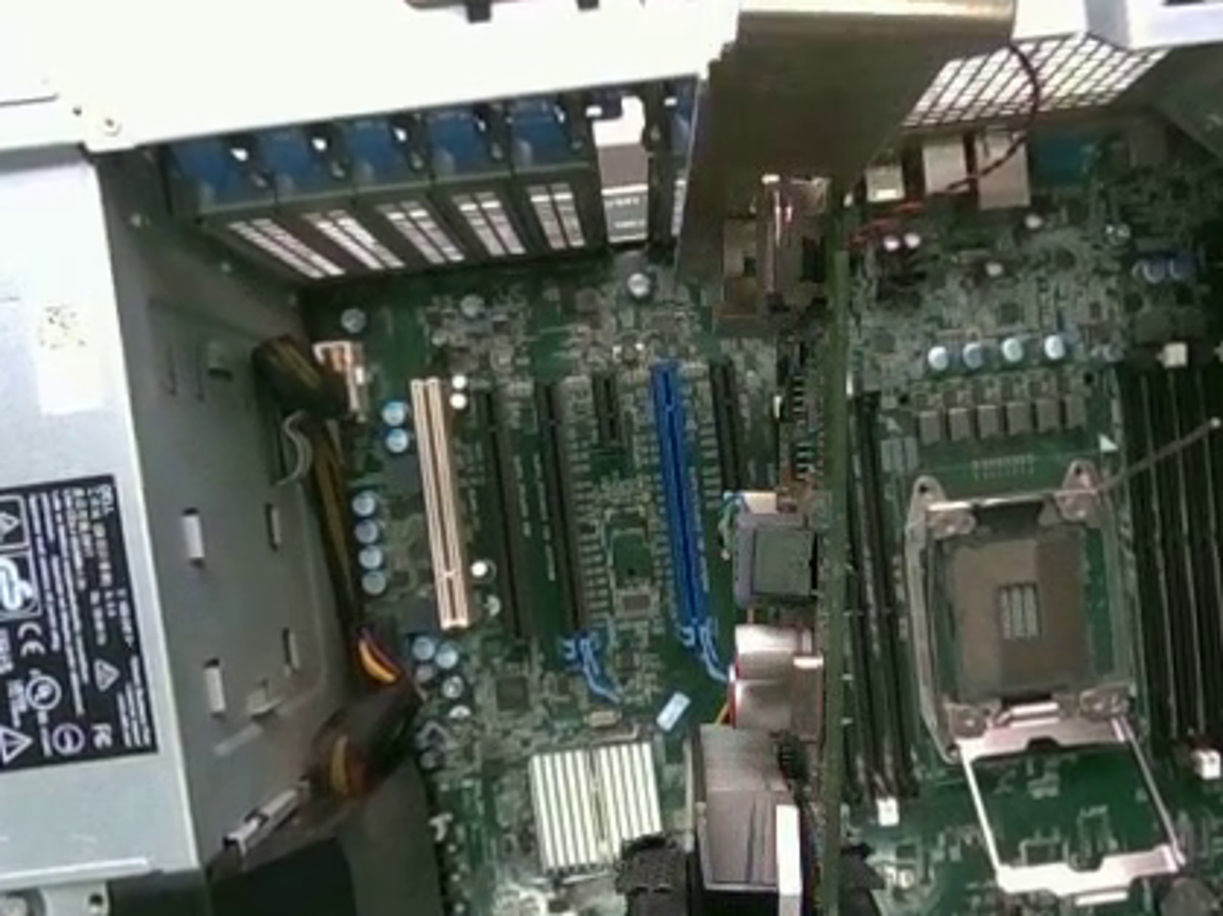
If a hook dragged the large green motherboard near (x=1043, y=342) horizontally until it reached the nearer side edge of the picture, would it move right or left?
right

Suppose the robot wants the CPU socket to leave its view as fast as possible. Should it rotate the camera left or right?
left

